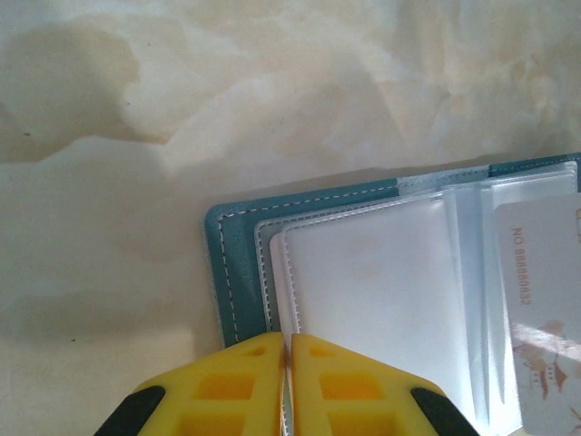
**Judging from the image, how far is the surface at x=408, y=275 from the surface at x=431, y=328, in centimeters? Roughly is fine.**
Around 2 cm.

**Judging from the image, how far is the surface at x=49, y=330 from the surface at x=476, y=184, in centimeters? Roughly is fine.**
Around 13 cm.

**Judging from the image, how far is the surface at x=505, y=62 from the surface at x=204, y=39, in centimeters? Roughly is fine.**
Around 11 cm.

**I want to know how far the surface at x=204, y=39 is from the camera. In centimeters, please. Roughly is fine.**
It's about 9 cm away.

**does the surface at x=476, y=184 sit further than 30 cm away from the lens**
no

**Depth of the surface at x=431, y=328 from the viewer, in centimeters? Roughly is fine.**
I'd estimate 11 cm.

